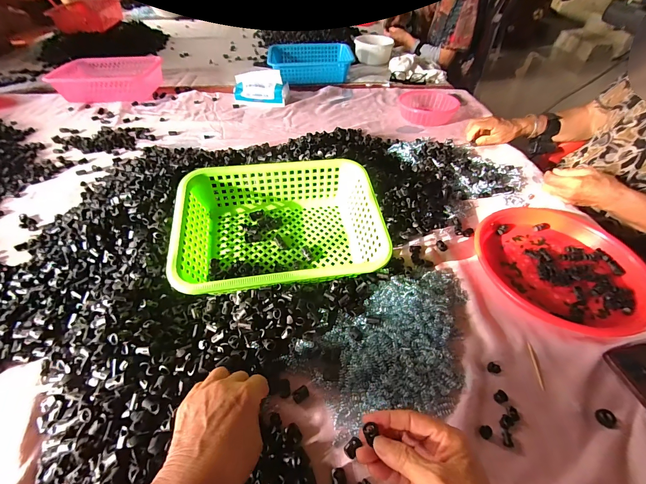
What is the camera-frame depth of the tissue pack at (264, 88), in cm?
92.2
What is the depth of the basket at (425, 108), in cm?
89.9
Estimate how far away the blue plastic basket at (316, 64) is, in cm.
109.4
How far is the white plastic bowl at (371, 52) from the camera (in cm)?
124.6
